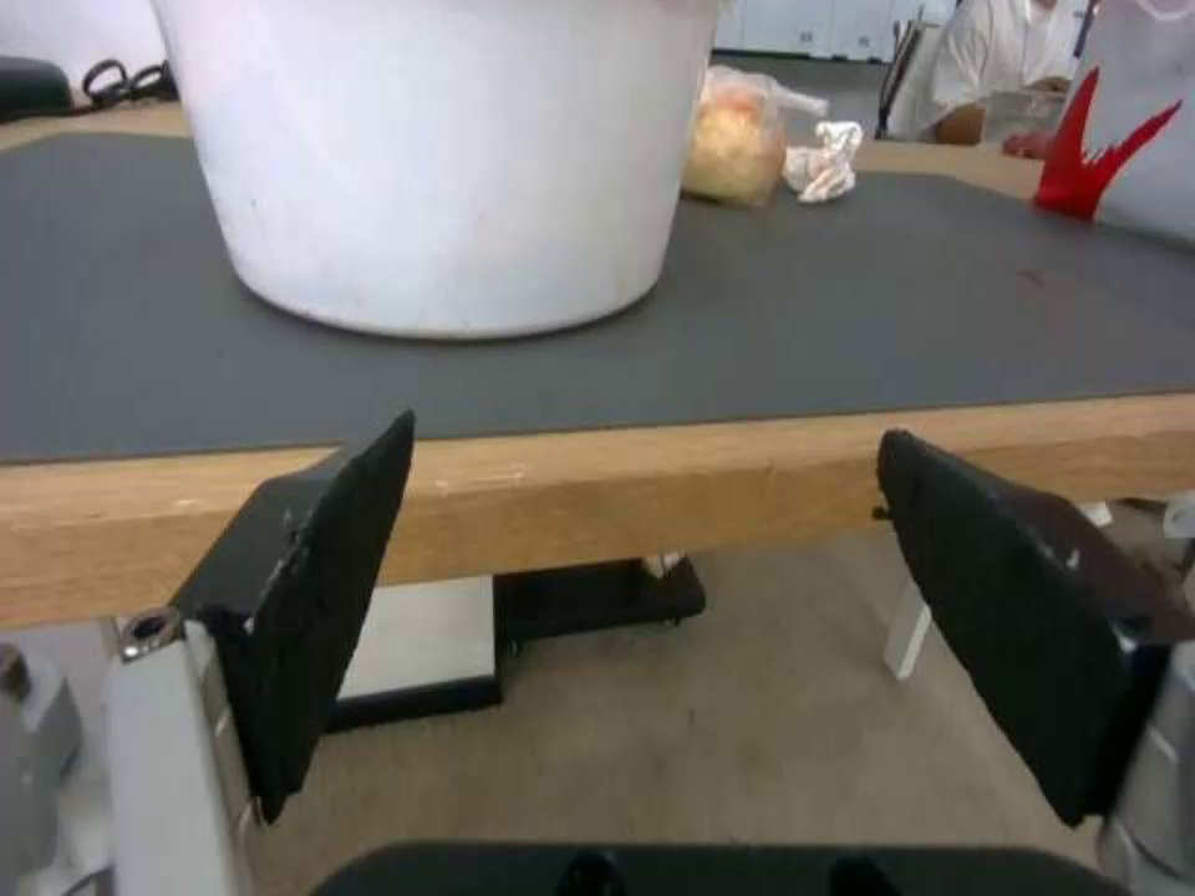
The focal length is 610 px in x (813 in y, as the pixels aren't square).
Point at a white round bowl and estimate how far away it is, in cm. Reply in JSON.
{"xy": [435, 149], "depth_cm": 17.4}
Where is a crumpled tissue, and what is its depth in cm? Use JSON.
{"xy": [825, 162], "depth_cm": 44.6}
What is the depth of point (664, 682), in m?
1.17
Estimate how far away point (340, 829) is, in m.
0.93
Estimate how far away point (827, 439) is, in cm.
18.8
